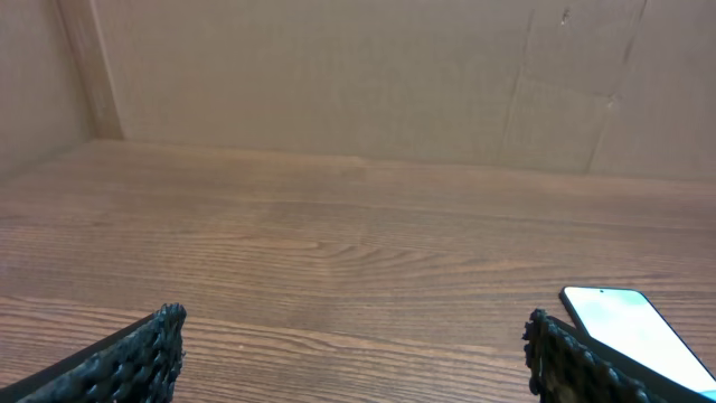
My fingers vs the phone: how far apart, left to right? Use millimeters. right by 224 millimetres
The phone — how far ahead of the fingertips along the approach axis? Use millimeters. around 173 millimetres
